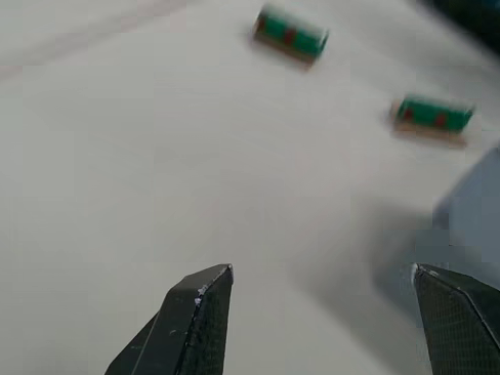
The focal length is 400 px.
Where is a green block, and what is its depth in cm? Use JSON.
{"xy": [420, 112], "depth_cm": 26.5}
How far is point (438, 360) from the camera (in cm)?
8.5
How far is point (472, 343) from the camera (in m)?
0.069
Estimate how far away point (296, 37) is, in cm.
27.9
